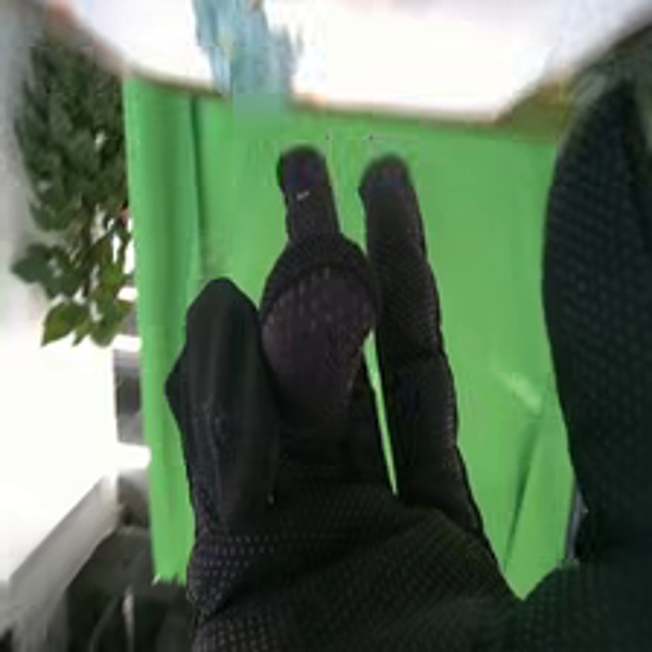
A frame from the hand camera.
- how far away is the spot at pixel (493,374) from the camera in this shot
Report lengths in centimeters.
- The spot at pixel (493,374) sits about 117.8 cm away.
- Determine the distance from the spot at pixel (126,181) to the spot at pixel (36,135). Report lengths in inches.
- Roughly 20.8 in.
